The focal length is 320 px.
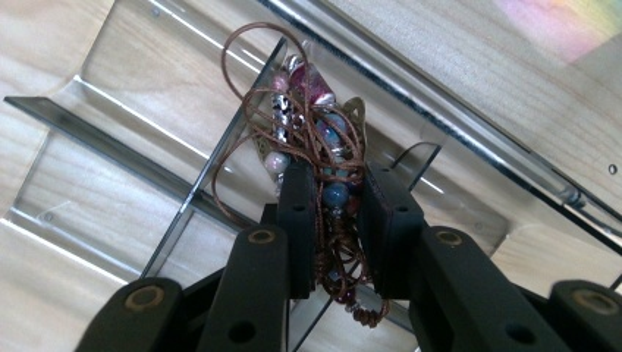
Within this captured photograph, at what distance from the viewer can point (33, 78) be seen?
0.380ft

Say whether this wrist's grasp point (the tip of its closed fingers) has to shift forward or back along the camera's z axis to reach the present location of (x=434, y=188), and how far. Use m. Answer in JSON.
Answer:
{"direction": "forward", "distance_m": 0.019}

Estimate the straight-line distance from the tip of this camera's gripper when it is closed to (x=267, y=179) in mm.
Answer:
30

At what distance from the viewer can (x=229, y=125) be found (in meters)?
0.12

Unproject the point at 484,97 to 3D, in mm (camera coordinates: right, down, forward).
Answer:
(69, -31, 125)

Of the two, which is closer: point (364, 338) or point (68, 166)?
point (68, 166)

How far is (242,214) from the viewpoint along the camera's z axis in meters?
0.13

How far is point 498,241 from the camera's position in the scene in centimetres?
13.8

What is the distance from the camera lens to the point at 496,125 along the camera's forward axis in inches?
5.02

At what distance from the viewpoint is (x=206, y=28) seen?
115 mm

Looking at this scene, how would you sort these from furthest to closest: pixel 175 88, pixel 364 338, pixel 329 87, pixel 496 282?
pixel 364 338
pixel 175 88
pixel 329 87
pixel 496 282

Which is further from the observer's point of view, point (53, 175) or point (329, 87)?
point (53, 175)

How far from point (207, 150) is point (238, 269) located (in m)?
0.07

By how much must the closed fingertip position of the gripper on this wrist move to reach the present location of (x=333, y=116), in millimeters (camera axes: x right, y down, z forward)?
(-2, -25, -15)

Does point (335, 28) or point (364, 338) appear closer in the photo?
point (335, 28)

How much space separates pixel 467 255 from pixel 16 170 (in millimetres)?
157

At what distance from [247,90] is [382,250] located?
0.08 metres

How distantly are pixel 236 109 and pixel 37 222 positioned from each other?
0.305 ft

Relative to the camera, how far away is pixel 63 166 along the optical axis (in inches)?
4.83

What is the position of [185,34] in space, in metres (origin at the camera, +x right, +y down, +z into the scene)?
(-0.045, -0.051, 0.115)

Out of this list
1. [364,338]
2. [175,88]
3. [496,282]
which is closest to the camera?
[496,282]

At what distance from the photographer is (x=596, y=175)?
135 millimetres

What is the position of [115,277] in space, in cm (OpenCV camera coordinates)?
(-8.2, 4.3, 13.3)

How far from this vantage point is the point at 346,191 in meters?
0.10

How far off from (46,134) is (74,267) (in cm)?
5.5

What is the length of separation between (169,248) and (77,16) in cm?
9.2

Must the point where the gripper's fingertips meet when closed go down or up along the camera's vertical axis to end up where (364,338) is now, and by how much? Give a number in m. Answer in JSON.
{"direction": "down", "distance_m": 0.068}
